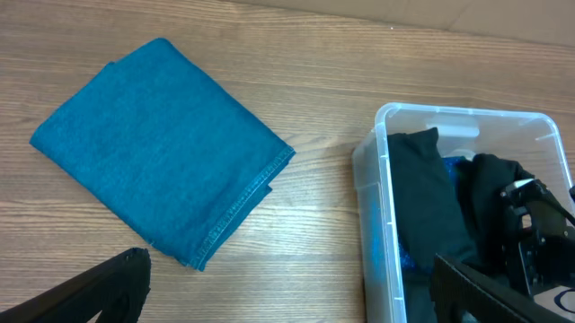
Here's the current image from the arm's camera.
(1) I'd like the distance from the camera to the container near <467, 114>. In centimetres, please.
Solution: Maybe 39.7 cm.
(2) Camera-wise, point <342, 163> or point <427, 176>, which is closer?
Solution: Point <427, 176> is closer to the camera.
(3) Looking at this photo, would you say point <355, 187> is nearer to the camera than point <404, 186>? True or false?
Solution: False
